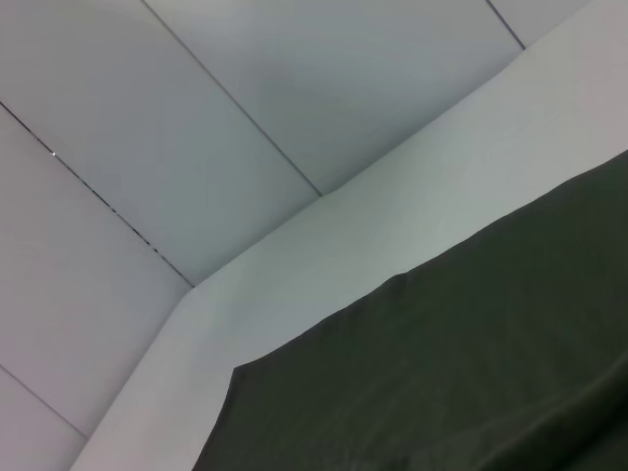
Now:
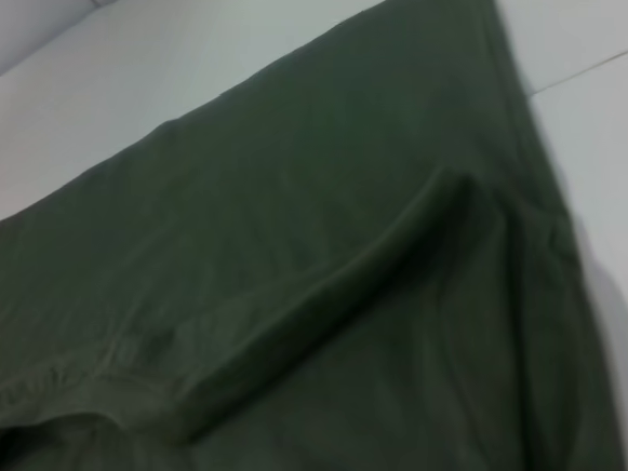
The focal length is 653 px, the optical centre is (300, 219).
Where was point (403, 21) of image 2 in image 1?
[623, 179]
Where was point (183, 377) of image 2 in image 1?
out of view
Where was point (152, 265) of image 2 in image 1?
[385, 399]
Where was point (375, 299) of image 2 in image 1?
[611, 429]
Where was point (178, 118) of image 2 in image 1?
[406, 272]
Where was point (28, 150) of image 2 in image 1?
[272, 305]
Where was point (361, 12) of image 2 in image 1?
[580, 174]
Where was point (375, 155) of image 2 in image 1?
[602, 297]
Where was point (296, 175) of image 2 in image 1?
[522, 318]
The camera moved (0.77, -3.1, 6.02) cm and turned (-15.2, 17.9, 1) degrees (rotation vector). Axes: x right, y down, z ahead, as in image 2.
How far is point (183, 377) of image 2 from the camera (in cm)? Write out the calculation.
Match in image 1: out of view, so can't triangulate
Estimated depth ≈ 36.3 cm
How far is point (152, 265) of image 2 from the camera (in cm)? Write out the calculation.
Match in image 1: (385, 399)
Lens distortion: small
Corrected for the turn = (385, 399) rotated by (15.2, -17.9, -1) degrees = (180, 221)
Parallax in y = 221 - 265 = -44 px
Pixels from centre = 221 - 219 = 2 px
Depth = (focal length × move down - pixels from centre × move ahead) / parallax = (653 × (-3.1) - 2 × 6.02) / (-44) = (-2024.3 - 12.04) / (-44) = -2036.34 / (-44) = 46.3 cm
